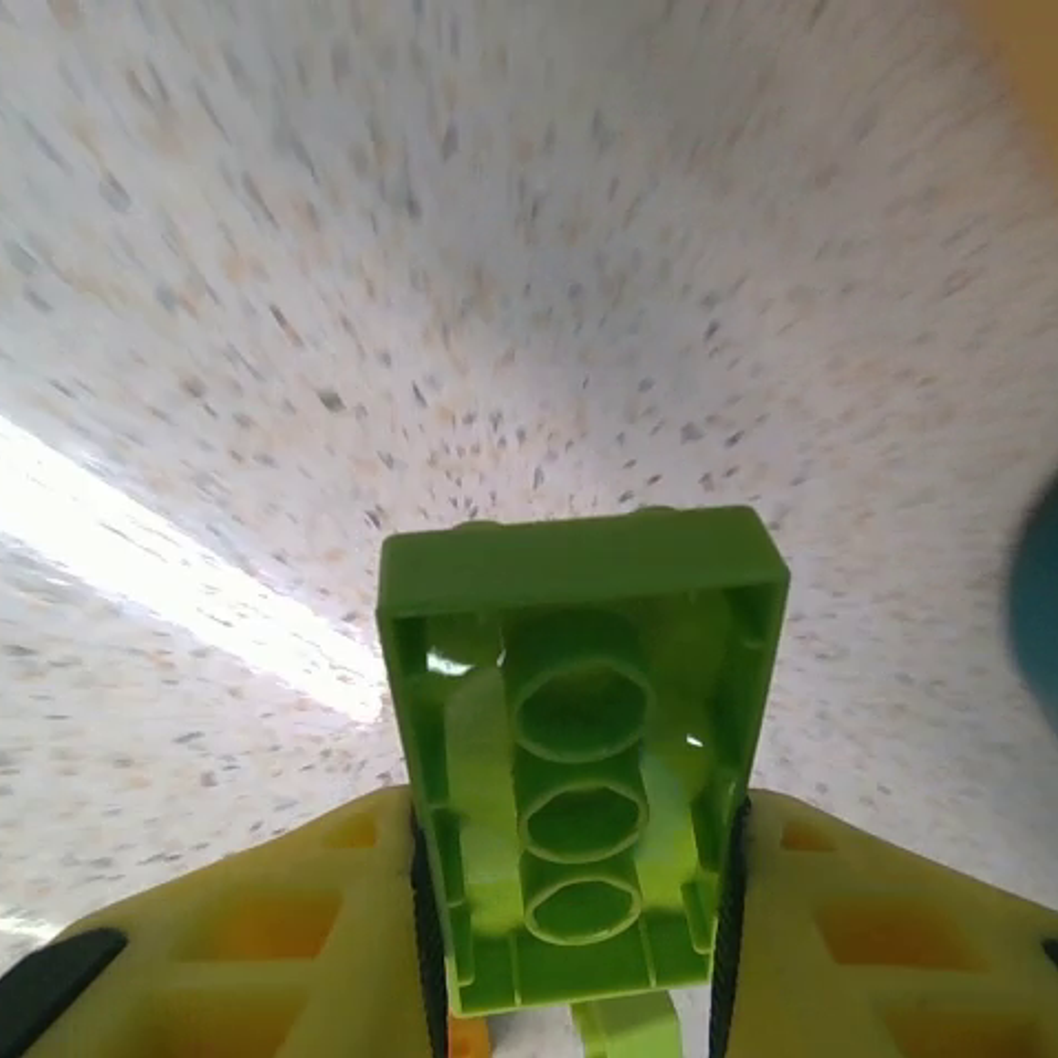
To grasp the green brick at (579, 774), what opening width is needed? ~3.2cm
How much distance separates the camera from the bench at (193, 332)? ~14.3cm
What's the camera's distance to the green brick at (579, 774)? ~8.2cm
